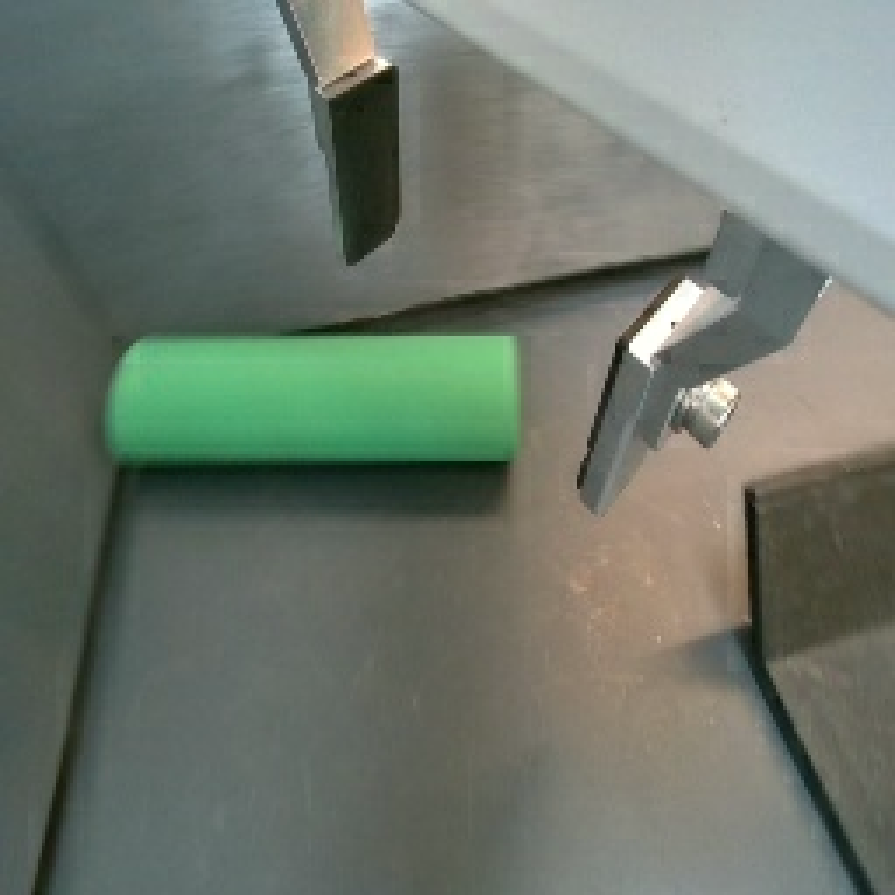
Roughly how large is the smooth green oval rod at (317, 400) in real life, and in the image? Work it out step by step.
Real size ≈ 15.0 cm
Opposite edges: (110, 400), (519, 400)
Size in the image = 519 − 110 = 409 px
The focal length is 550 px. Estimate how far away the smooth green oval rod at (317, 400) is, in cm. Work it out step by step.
Distance from the camera = focal length × real size / size in the image = 550 × 15.0 / 409 = 20.2 cm
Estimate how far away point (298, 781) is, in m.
0.16
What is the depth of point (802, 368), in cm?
23.6
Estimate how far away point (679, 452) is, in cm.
21.4
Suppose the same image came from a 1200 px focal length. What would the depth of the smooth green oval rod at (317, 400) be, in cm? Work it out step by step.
Distance from the camera = focal length × real size / size in the image = 1200 × 15.0 / 409 = 44.0 cm
